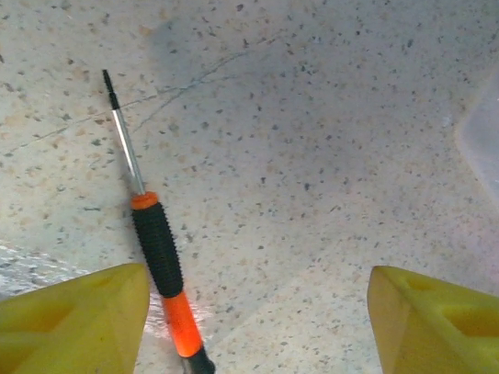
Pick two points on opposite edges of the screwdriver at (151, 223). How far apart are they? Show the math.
True size ≈ 1.3 cm
Opposite edges: (135, 229), (166, 219)
Size in the image = √((166 − 135)² + (229 − 219)²) = 33 px
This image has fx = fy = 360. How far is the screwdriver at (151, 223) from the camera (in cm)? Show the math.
Depth = focal length × true size / size in the image = 360 × 1.3 / 33 = 14.2 cm
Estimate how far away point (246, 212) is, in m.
0.176
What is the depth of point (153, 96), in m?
0.145
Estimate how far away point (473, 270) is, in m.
0.289
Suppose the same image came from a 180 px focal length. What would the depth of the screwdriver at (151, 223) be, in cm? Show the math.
Depth = focal length × true size / size in the image = 180 × 1.3 / 33 = 7.1 cm
